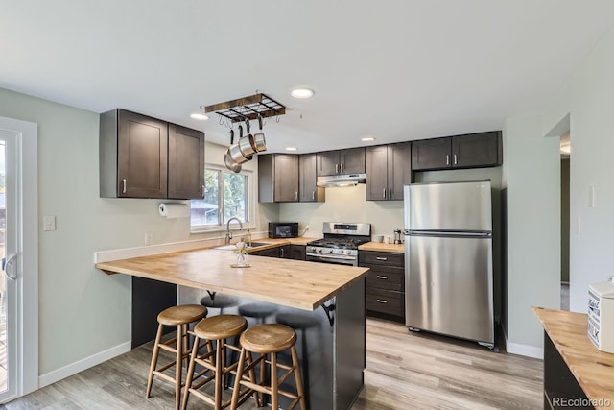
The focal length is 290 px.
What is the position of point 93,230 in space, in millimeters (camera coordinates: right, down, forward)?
(-1895, 230, 2607)

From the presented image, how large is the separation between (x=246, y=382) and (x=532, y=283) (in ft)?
8.65

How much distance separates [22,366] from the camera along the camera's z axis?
7.13 ft

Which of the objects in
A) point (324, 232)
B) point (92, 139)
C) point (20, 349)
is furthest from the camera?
point (324, 232)

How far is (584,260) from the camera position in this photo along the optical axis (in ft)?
5.62

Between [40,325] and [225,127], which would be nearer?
[40,325]

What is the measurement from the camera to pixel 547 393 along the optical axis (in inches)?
55.2

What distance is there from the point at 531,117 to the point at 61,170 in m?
4.07

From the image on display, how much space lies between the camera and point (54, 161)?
2.36 metres

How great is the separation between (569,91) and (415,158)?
5.85 ft

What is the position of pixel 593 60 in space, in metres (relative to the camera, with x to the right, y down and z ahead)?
(1.52, -0.76, 1.56)

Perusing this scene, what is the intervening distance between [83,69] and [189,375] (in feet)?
6.76

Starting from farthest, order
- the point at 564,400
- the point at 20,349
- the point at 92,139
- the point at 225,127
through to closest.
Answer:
1. the point at 225,127
2. the point at 92,139
3. the point at 20,349
4. the point at 564,400

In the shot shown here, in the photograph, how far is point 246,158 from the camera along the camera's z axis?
238 centimetres

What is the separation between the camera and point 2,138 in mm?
2113

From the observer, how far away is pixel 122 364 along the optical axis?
2.62 m

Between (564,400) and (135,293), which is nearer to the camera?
(564,400)

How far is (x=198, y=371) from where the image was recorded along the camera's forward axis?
2.47m

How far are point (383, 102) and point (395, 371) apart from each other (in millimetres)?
2252

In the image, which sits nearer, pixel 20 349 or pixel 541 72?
pixel 541 72

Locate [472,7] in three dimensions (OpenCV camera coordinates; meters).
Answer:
(0.68, -0.81, 1.21)

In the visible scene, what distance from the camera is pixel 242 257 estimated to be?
2516 millimetres

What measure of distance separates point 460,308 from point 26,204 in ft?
12.8
